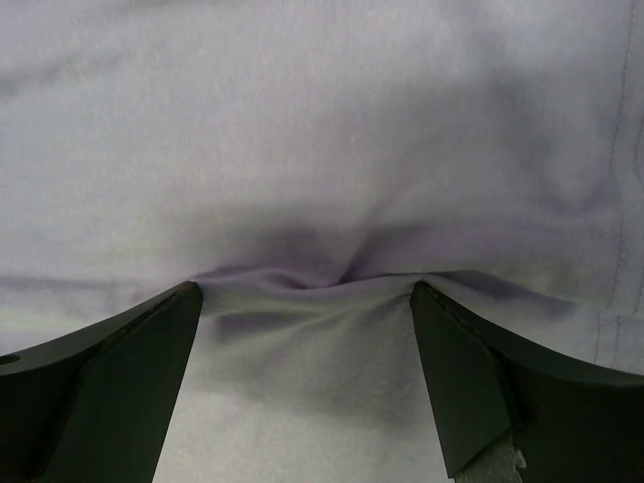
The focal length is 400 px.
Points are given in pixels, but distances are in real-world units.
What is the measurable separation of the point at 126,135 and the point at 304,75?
72 millimetres

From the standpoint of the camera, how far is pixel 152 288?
166mm

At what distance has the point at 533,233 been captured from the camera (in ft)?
0.43

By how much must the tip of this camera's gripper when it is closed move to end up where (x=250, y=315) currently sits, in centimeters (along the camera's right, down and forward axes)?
(-2.2, 1.0, 0.6)

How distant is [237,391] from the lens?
171mm

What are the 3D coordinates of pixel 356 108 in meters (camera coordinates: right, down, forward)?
(0.011, -0.046, 0.130)

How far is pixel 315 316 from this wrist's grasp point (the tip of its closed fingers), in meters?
0.01

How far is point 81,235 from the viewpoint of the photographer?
0.538ft

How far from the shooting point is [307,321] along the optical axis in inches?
6.02

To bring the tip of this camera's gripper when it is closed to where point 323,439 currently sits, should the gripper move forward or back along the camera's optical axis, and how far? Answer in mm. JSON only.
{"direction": "forward", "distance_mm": 24}

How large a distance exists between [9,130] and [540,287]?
0.21 m

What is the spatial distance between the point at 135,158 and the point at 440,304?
4.83 inches

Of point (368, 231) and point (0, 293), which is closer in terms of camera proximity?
point (368, 231)

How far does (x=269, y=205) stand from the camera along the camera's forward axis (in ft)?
0.47

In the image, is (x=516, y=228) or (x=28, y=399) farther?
(x=516, y=228)

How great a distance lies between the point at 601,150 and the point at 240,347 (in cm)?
14.7

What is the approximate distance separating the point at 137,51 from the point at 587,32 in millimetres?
145

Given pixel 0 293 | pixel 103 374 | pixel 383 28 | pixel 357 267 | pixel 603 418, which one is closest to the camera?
pixel 603 418

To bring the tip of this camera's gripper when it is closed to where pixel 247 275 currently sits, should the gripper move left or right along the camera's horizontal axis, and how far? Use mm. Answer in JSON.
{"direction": "left", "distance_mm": 22}

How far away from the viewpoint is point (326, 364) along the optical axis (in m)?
0.16

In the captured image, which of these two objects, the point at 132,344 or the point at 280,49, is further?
the point at 280,49

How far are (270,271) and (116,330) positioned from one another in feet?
0.21

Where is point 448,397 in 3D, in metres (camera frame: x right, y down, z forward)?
(0.035, 0.042, 0.109)

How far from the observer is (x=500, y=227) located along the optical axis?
132 millimetres

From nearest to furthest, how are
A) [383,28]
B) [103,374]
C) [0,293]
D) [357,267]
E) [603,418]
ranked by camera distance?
[603,418] < [103,374] < [383,28] < [357,267] < [0,293]

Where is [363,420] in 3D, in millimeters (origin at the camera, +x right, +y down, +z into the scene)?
(18, 73, 166)

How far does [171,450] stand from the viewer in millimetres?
191
